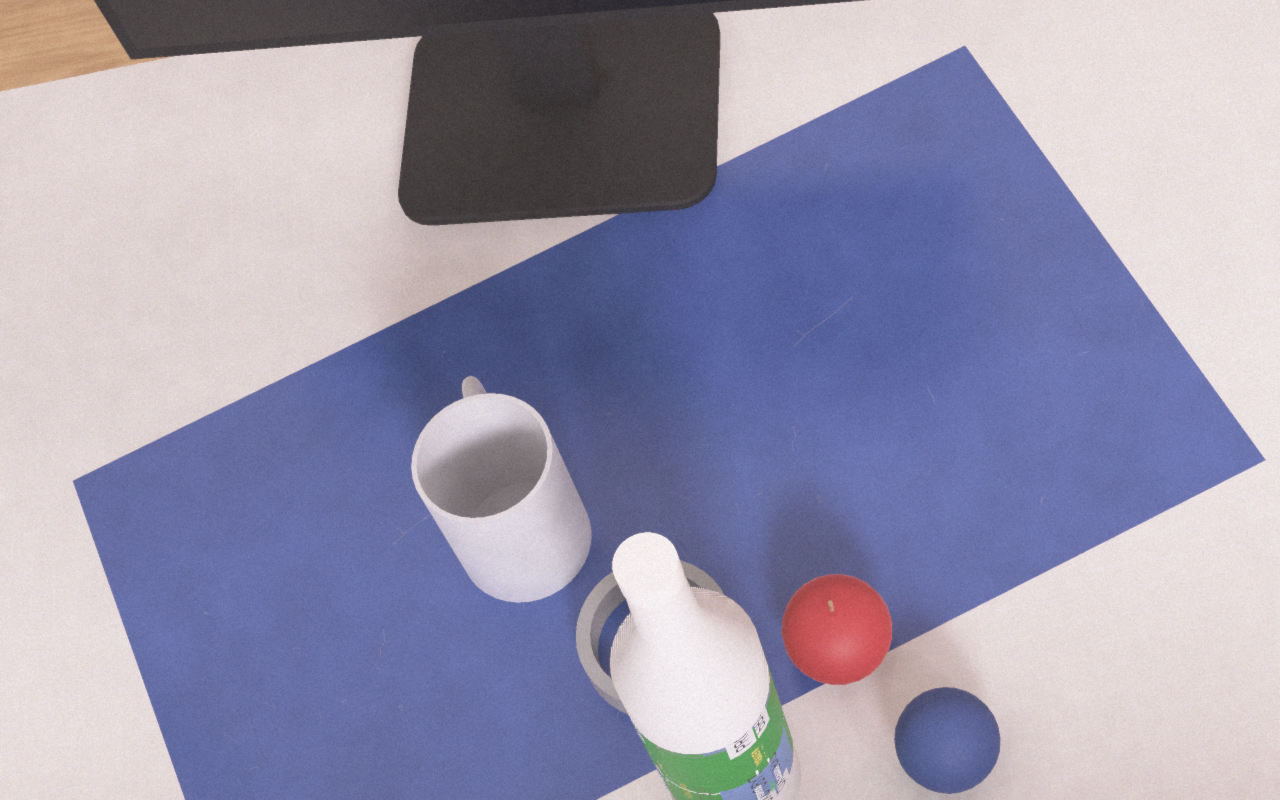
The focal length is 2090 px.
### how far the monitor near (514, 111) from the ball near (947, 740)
0.56 metres

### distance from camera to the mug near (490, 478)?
1.30 metres

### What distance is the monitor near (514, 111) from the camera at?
1.45 metres

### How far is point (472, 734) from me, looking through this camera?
1.24 metres

